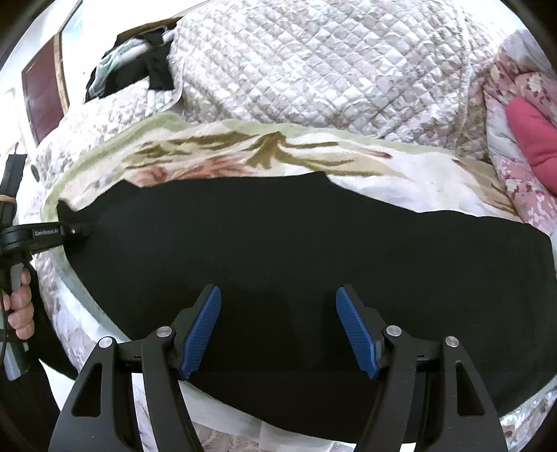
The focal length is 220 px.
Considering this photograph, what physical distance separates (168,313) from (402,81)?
545mm

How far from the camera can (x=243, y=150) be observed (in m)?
0.369

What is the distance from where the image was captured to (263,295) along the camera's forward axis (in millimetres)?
137

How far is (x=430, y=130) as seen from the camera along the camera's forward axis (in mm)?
367

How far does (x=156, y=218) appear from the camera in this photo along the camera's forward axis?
20.6 cm

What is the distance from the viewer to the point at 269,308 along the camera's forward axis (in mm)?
129

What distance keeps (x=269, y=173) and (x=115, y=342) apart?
272 mm

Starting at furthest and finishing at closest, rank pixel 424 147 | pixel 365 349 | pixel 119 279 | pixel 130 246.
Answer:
1. pixel 424 147
2. pixel 130 246
3. pixel 119 279
4. pixel 365 349

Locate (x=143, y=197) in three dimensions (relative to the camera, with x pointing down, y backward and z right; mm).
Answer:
(-39, -244, -178)

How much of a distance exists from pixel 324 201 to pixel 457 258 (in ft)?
0.444

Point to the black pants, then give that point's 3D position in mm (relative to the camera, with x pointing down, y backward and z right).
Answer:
[296,251], at (19, -163, 14)

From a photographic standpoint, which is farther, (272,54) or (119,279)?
(272,54)

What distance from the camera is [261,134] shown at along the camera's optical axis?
0.425m

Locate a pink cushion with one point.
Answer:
[535,139]

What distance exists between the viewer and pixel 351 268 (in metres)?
0.145

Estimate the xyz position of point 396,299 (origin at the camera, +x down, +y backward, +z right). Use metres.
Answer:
(0.048, -0.121, 0.078)

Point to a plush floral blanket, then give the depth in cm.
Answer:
[401, 174], 26.4 cm

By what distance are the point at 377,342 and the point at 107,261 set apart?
0.225 meters

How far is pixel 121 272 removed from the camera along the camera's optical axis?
0.494 feet

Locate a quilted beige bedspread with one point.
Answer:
[331,69]

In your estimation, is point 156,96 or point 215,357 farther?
point 156,96
